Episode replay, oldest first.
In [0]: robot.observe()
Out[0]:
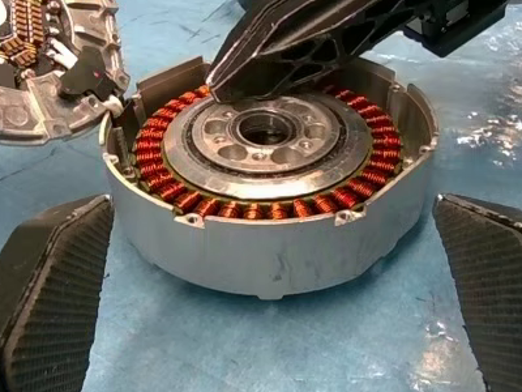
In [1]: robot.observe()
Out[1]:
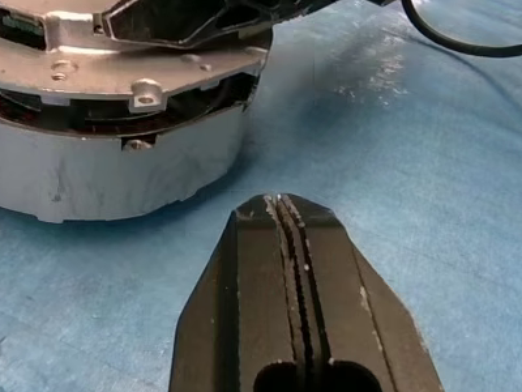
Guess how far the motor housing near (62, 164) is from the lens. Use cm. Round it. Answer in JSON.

{"estimate_cm": 11}

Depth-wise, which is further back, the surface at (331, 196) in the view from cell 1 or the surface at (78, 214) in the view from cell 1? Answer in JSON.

{"estimate": "surface at (331, 196) in the view from cell 1"}

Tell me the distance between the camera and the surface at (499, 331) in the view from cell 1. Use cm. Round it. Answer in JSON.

{"estimate_cm": 13}

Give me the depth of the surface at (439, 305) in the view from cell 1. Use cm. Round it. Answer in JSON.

{"estimate_cm": 13}

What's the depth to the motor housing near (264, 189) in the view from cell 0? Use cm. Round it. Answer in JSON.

{"estimate_cm": 13}

